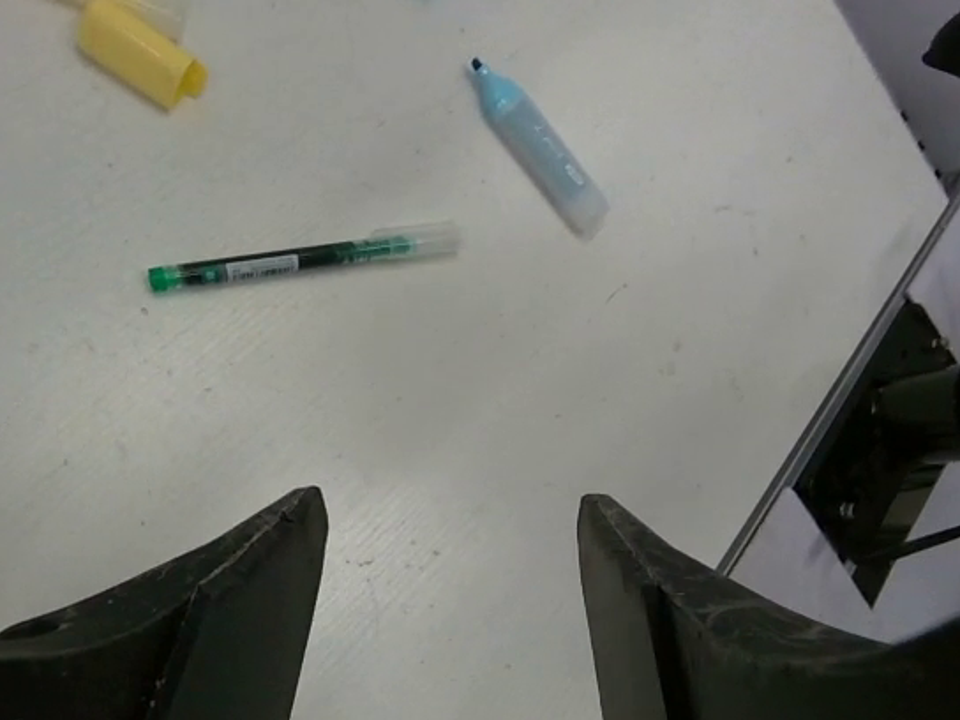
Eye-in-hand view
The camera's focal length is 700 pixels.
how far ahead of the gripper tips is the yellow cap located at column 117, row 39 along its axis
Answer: Looking down the gripper's axis, the fingertips are behind the yellow cap located at column 117, row 39 by 19.8 cm.
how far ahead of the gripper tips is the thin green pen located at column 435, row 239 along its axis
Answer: Looking down the gripper's axis, the fingertips are behind the thin green pen located at column 435, row 239 by 20.2 cm.
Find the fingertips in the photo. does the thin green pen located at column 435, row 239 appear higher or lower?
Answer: In the photo, the thin green pen located at column 435, row 239 appears higher than the fingertips.
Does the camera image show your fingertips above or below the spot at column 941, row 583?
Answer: The fingertips appear above the spot at column 941, row 583 in the camera image.
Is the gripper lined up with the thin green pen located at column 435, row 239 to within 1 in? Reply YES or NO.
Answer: NO
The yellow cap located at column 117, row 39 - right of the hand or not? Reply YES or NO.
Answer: NO
